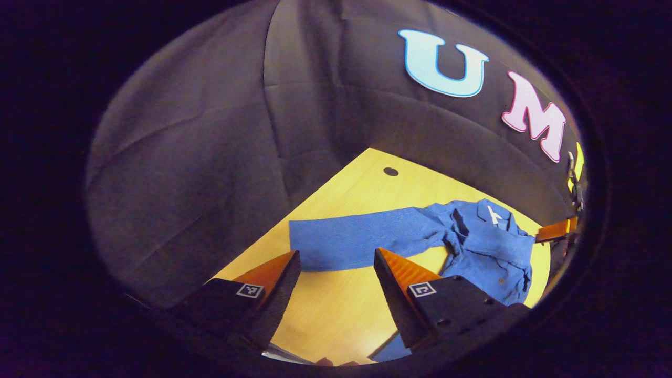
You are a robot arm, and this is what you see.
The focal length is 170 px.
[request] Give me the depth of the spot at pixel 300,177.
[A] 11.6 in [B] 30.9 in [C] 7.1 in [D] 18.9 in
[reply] B
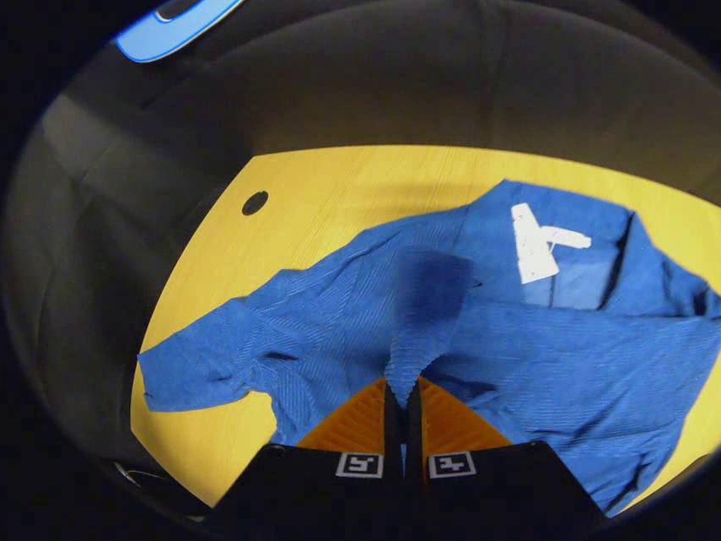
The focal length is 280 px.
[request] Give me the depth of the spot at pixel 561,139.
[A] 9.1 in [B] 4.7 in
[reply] A
